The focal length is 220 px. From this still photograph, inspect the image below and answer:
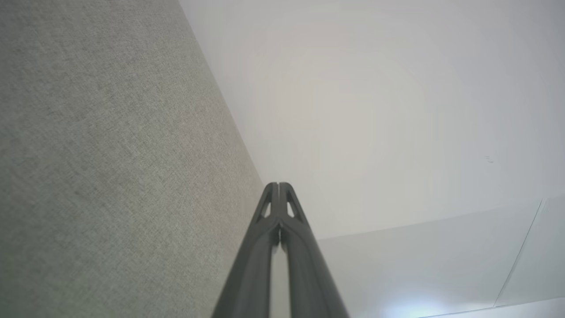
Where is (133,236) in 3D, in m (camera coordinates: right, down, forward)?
(-0.109, 0.062, 0.158)

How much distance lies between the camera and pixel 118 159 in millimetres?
161

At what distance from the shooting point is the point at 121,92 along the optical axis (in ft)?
0.58

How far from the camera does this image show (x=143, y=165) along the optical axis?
17.9 cm

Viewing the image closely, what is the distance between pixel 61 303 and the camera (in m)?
0.11

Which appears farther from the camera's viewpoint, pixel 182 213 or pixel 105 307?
pixel 182 213

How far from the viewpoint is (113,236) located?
0.14m

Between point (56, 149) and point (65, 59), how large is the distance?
64 mm

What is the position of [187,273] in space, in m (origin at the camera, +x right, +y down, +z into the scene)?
(-0.085, 0.109, 0.195)

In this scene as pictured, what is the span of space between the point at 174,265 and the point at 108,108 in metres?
0.14

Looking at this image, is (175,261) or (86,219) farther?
(175,261)

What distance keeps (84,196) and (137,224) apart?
42 mm

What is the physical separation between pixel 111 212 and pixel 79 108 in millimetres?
74

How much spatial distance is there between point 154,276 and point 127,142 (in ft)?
0.35

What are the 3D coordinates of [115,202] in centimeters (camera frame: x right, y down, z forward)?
(-11.7, 3.4, 15.2)

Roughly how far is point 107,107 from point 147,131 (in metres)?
0.04

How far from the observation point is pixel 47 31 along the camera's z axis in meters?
0.13

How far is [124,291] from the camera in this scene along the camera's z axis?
14.4cm

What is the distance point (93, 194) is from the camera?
14.0 centimetres

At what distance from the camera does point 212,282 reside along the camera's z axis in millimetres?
222
